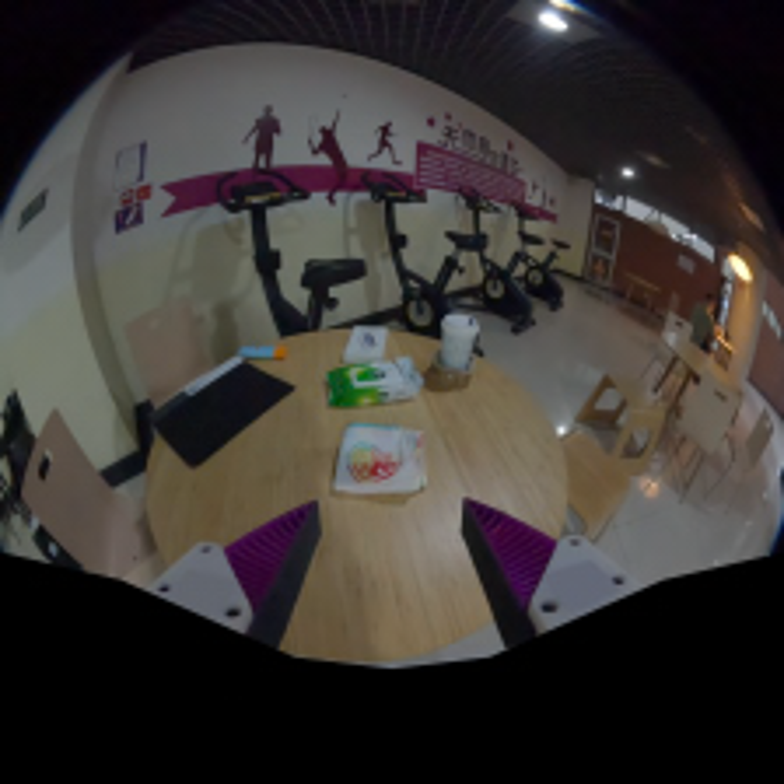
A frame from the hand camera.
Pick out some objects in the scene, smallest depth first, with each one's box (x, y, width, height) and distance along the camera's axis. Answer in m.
1. folded white cloth: [332, 424, 95, 70]; 0.519 m
2. black mat: [154, 364, 140, 102]; 0.571 m
3. green wet wipes pack: [326, 357, 98, 49]; 0.677 m
4. white cup: [441, 315, 39, 56]; 0.695 m
5. wooden chair: [564, 430, 66, 109]; 0.938 m
6. wooden chair: [126, 298, 88, 112]; 1.129 m
7. black exercise bike: [217, 168, 151, 168]; 1.326 m
8. wooden chair: [574, 374, 94, 102]; 1.334 m
9. black exercise bike: [448, 186, 88, 146]; 3.171 m

